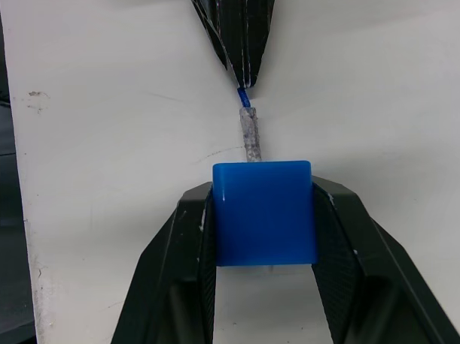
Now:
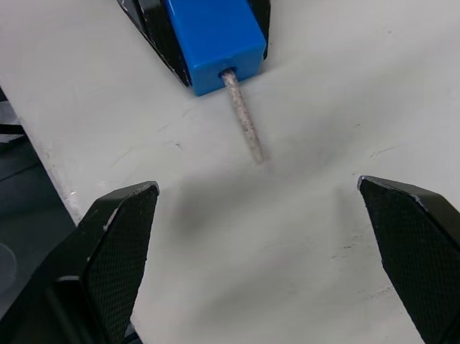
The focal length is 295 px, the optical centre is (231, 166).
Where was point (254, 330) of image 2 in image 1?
out of view
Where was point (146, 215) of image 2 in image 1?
on the gripper
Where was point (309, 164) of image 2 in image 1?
out of view
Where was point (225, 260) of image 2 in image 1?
out of view
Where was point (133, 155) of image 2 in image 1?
hidden
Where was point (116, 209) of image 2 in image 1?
on the gripper
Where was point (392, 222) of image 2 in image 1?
on the gripper
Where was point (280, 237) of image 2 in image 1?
out of view
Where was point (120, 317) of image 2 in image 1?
on the gripper
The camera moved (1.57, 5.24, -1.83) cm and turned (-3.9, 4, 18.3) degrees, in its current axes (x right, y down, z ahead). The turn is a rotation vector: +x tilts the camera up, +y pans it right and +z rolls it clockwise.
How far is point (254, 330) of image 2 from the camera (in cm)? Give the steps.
Same point in image 1: out of view, so can't triangulate
Depth ≈ 11.1 cm
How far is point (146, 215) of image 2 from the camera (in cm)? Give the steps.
Same point in image 1: it moves with the camera, so can't triangulate
Depth ≈ 8.9 cm
